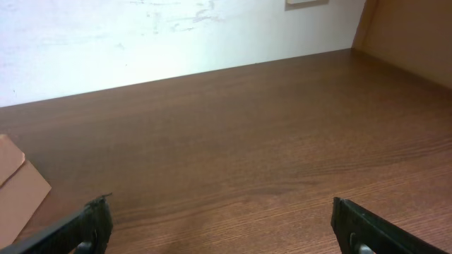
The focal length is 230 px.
how far the box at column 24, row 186 from gripper fingers
A rough figure will do.
31 cm.
